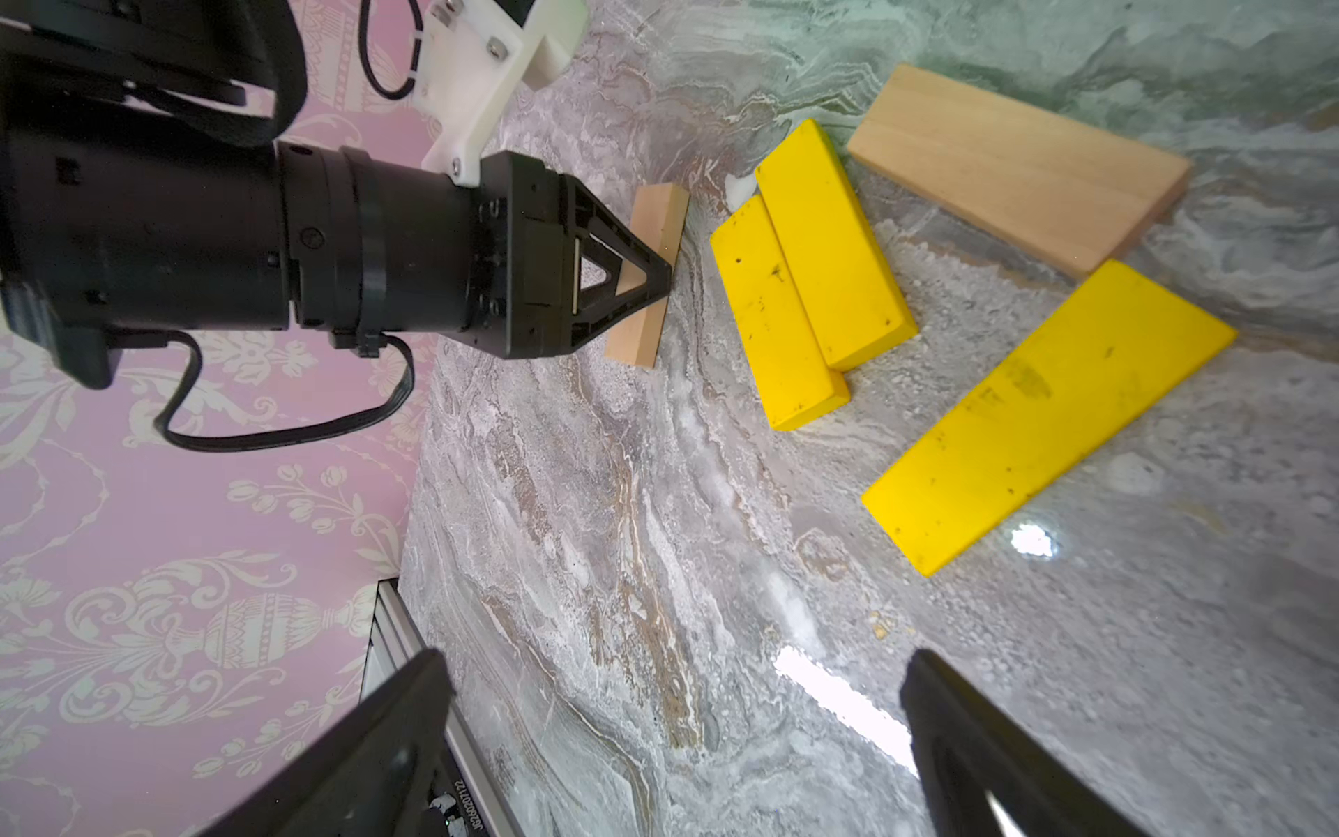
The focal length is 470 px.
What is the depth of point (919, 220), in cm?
16.7
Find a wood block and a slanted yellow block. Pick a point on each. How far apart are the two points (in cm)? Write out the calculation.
Wood block: at (1048, 181), depth ≈ 13.0 cm
Slanted yellow block: at (802, 390), depth ≈ 17.8 cm
Difference across the image ≈ 7.5 cm
Depth difference = 17.8 − 13.0 = 4.8 cm
Straight-line distance = √(difference across the image² + depth difference²) = √(7.5² + 4.8²) = 8.9 cm
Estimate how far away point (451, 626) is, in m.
0.42
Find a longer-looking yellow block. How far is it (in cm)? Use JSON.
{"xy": [1127, 338], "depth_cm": 11.6}
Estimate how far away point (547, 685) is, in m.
0.31
